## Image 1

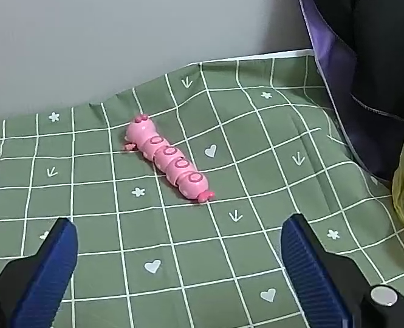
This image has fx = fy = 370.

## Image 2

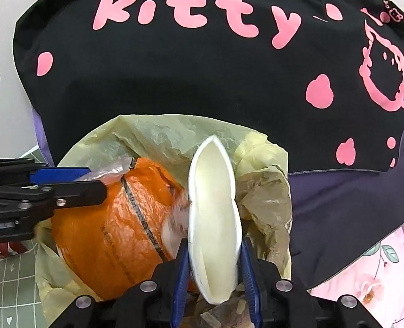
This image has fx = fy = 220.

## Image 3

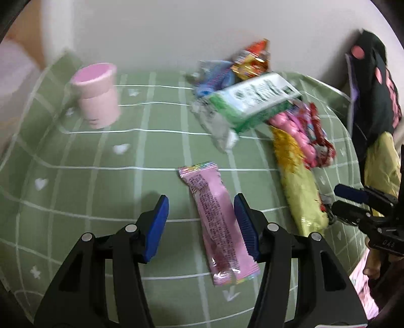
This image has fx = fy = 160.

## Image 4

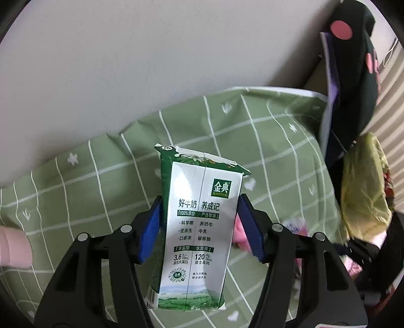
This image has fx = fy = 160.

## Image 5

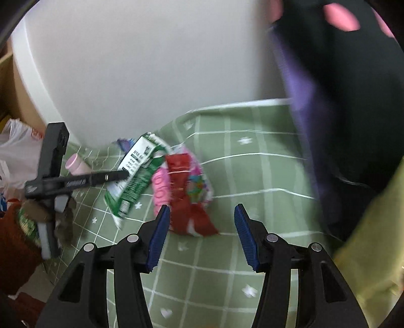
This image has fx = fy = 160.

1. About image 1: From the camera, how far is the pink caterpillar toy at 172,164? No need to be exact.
about 41 cm
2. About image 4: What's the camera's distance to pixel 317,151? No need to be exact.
about 19 cm
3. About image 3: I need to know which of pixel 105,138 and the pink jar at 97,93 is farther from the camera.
pixel 105,138
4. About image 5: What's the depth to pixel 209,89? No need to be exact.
about 24 cm
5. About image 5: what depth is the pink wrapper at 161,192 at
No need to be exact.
about 23 cm
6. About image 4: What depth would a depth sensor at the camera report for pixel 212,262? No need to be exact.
about 9 cm
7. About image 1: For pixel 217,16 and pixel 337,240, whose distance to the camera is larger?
pixel 217,16
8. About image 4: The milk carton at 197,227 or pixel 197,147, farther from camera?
pixel 197,147
